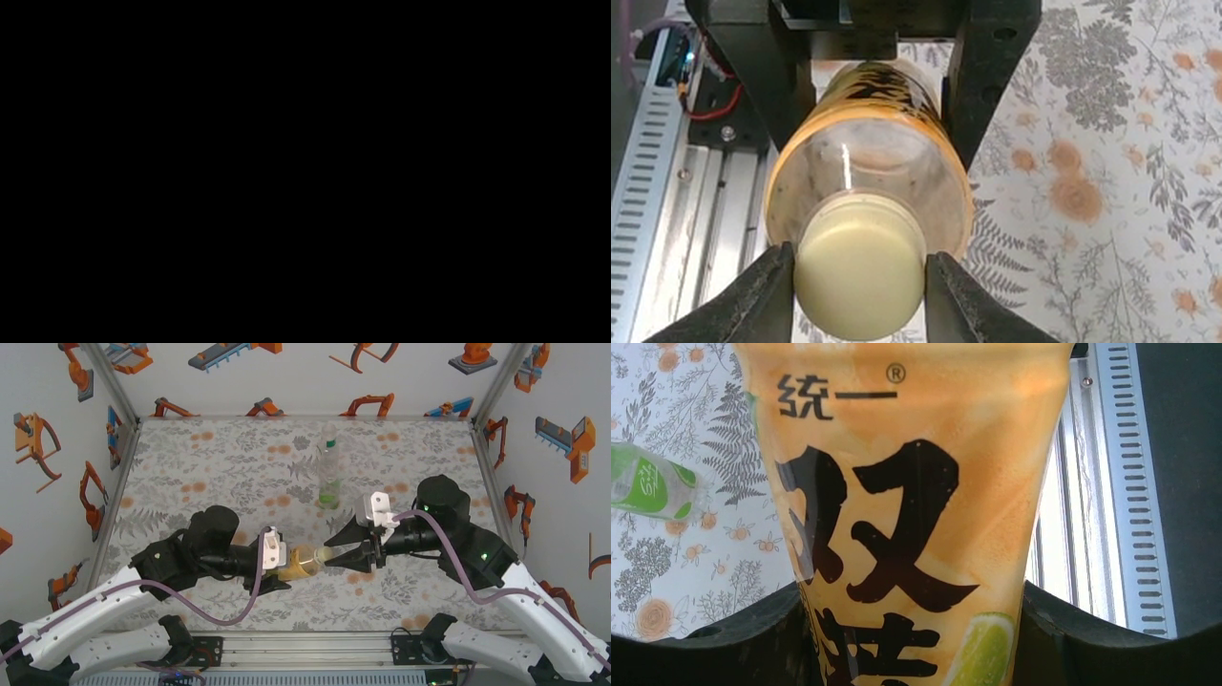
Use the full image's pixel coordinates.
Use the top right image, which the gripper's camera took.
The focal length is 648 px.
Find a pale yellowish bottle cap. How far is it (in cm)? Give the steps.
Location: (859, 268)
Edges: (859, 194), (859, 340)
Size in the image = 340 - 194 = 146 px
Real size ≈ 3.4 cm
Depth = focal length × real size / size in the image = 648 × 3.4 / 146 = 15.1 cm
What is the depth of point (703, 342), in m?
0.090
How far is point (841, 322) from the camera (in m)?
0.148
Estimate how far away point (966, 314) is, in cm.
10.2
